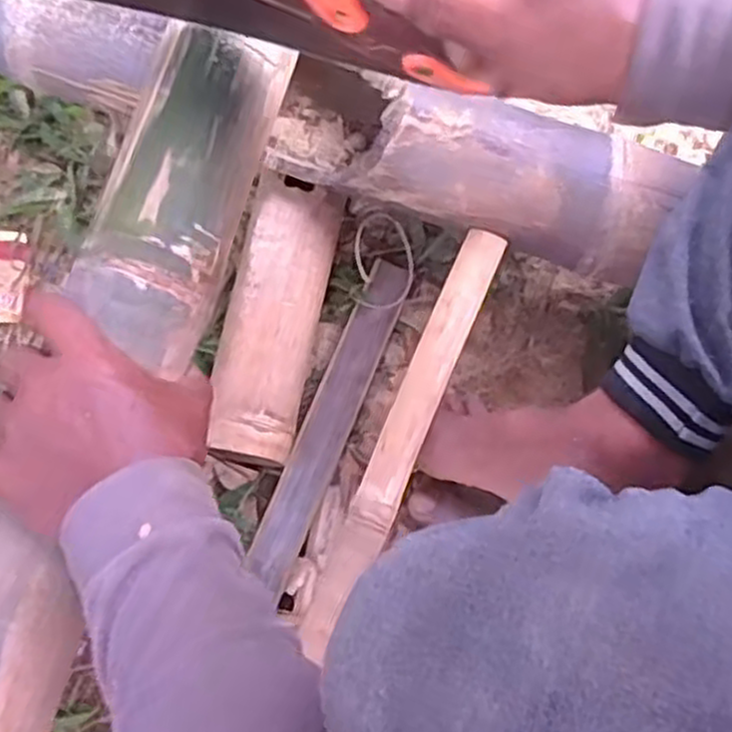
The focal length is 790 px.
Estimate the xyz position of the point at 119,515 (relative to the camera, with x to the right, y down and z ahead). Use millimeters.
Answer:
(-112, 68, 366)

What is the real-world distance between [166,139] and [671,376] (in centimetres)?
33.6

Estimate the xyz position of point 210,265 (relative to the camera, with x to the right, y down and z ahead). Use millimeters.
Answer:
(-88, -57, 458)

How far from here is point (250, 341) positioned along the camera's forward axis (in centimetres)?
58.6

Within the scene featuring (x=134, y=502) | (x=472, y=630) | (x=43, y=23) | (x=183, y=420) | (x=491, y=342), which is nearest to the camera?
(x=472, y=630)

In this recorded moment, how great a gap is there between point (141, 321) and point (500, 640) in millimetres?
299

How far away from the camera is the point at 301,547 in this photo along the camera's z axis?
60.8 cm

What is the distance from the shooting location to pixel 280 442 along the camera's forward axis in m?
0.58

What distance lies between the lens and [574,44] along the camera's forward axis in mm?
307

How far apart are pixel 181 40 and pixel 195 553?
29.6 cm

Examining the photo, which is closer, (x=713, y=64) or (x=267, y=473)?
(x=713, y=64)

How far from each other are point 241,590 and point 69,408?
132mm

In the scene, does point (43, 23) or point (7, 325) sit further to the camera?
point (7, 325)

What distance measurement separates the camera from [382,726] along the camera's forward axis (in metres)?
0.20

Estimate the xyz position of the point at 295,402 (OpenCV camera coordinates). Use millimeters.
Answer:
(-52, 27, 594)

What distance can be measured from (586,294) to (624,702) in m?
0.51

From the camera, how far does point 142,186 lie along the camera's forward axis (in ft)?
1.48

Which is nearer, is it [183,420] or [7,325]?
[183,420]

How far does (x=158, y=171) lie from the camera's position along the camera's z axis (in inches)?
17.71

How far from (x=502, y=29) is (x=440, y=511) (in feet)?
1.21

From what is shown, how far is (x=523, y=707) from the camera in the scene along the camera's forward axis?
182mm

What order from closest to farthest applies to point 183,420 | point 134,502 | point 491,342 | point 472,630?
point 472,630 < point 134,502 < point 183,420 < point 491,342

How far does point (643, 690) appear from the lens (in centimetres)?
18.1
